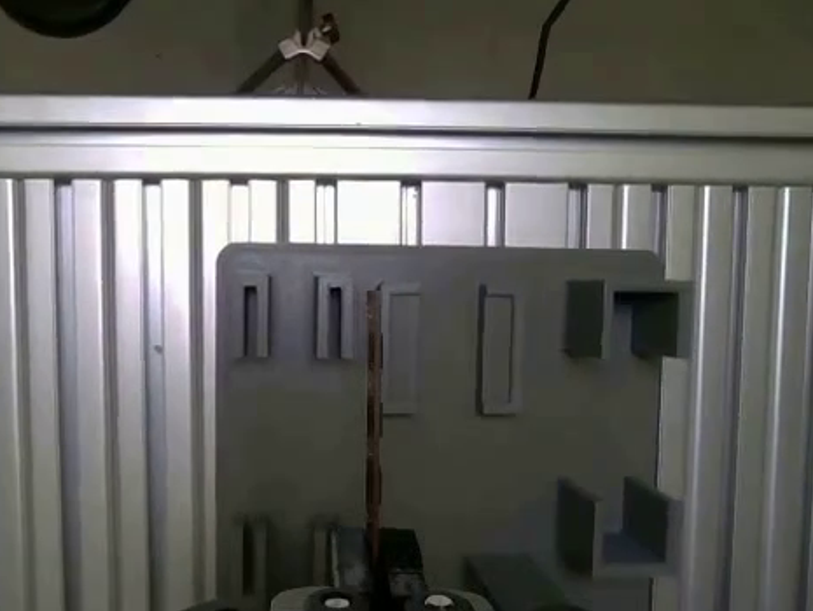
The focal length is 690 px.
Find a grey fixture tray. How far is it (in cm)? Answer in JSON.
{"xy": [525, 354], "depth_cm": 31.6}
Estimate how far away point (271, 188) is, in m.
0.313
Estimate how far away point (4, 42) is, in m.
1.113
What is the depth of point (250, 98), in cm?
30.8
